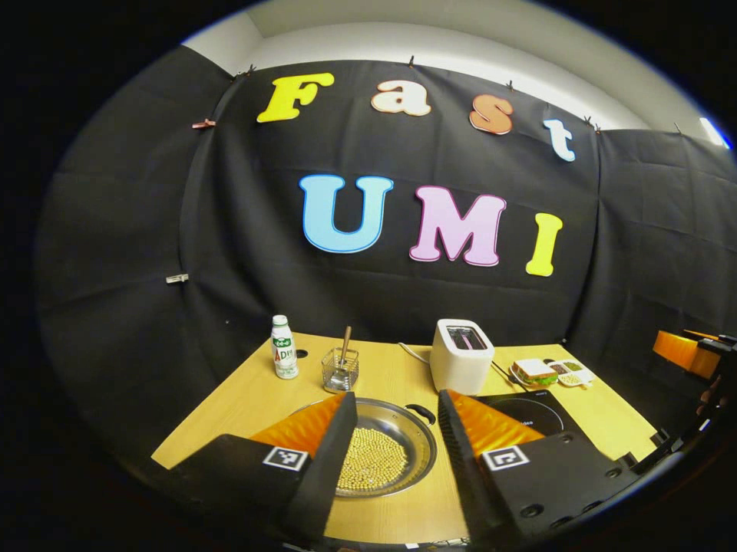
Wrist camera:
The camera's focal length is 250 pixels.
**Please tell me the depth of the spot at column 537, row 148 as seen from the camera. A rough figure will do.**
Roughly 74 cm.

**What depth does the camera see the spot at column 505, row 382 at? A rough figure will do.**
Estimated at 56 cm.

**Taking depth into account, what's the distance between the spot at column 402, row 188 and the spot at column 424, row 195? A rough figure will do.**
My estimate is 8 cm.

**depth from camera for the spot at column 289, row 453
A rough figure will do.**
I'd say 7 cm.

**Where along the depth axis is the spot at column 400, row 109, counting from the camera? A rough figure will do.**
75 cm or so.

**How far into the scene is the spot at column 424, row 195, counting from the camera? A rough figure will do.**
83 cm, roughly.

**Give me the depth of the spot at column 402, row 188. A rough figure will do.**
I'd say 82 cm.

